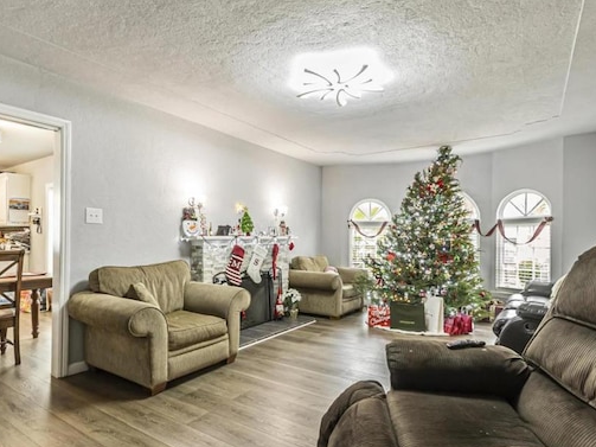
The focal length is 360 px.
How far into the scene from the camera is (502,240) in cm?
543

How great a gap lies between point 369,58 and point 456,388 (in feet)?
7.37

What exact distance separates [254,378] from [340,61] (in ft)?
8.65

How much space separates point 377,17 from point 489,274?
15.2 ft

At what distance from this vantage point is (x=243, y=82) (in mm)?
3105

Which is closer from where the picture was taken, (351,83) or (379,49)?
(379,49)

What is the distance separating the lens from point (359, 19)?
7.08 ft

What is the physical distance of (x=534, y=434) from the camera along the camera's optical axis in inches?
46.5

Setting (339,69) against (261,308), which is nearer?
(339,69)

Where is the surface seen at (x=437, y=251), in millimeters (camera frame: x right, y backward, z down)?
(1835, -4640, 375)

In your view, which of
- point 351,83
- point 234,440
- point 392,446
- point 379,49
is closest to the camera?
point 392,446

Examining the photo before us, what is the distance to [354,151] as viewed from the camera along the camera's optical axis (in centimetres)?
556

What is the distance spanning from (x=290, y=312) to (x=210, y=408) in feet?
9.02

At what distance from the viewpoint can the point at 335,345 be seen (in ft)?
12.9

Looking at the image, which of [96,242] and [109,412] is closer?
[109,412]

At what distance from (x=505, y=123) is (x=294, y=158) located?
3.18 m

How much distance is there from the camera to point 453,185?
4761 millimetres

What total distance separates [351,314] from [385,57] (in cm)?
392

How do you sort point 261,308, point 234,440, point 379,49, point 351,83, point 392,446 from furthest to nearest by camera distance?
point 261,308 → point 351,83 → point 379,49 → point 234,440 → point 392,446

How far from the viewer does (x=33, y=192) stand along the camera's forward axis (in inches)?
256

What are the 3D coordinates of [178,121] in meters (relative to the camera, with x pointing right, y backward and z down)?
(-1.34, -4.07, -1.14)

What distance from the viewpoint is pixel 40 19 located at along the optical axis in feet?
7.35

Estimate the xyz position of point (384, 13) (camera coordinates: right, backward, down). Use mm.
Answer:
(504, -2097, -1216)
